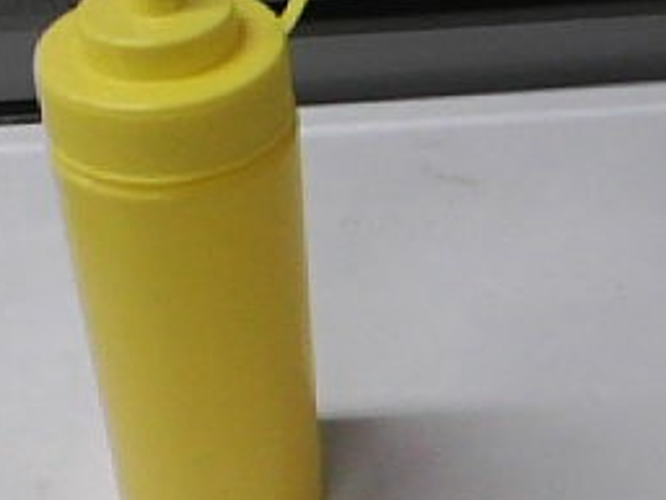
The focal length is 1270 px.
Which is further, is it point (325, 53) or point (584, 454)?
point (325, 53)

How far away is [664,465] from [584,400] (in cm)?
3.6

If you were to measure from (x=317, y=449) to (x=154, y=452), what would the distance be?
0.192ft

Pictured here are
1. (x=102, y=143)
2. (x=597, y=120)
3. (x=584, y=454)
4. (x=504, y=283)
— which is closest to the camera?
(x=102, y=143)

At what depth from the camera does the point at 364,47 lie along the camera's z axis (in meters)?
0.58

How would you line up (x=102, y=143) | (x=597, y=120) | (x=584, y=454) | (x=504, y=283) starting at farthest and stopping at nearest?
(x=597, y=120) → (x=504, y=283) → (x=584, y=454) → (x=102, y=143)

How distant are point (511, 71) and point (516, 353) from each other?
185 mm

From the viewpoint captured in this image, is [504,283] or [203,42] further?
[504,283]

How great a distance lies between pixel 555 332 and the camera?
0.46m

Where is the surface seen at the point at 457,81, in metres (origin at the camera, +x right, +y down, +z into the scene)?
(0.057, -0.078, 0.597)

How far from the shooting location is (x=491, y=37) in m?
0.58

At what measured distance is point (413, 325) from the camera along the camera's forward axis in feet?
1.54

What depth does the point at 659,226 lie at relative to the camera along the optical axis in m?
0.51

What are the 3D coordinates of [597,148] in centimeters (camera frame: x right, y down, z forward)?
(11.2, -4.3, 55.2)

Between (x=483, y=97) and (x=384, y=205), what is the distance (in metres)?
0.09

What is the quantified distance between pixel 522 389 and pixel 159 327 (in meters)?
0.17

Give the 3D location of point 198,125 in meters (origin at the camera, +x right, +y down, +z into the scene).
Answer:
(-0.030, -0.027, 0.280)

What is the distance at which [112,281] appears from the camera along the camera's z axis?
12.05 inches

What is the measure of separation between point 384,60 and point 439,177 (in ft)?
0.25

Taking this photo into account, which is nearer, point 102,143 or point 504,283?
point 102,143

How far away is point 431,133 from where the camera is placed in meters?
0.57

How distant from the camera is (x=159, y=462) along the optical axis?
0.35m

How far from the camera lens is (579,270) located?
1.603 feet
